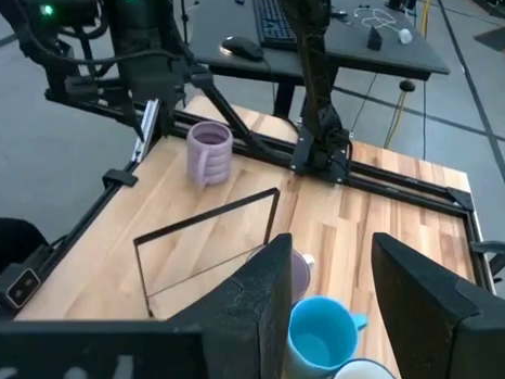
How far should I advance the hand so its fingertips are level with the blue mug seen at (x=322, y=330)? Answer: 27.2 centimetres.
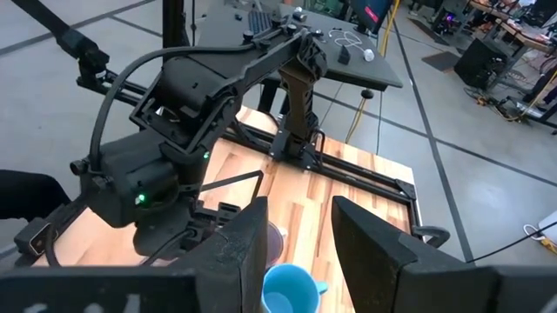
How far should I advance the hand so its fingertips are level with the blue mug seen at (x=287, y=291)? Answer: 24.8 centimetres.
